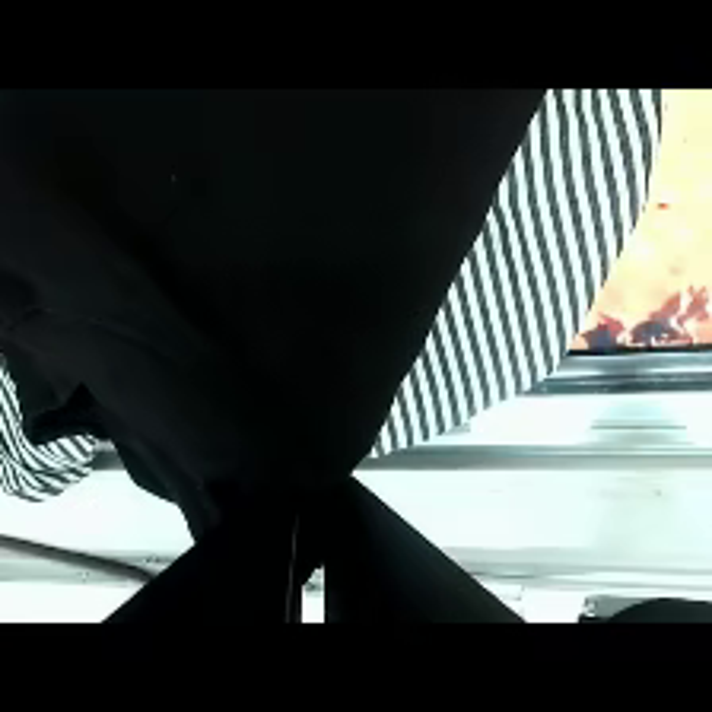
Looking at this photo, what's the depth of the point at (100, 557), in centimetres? 56.9
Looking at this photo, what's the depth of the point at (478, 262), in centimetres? 37.7
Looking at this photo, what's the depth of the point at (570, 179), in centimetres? 34.9
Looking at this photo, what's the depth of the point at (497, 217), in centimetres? 36.4
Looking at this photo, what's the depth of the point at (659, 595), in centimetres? 45.7
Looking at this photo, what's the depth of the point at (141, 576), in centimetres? 56.6
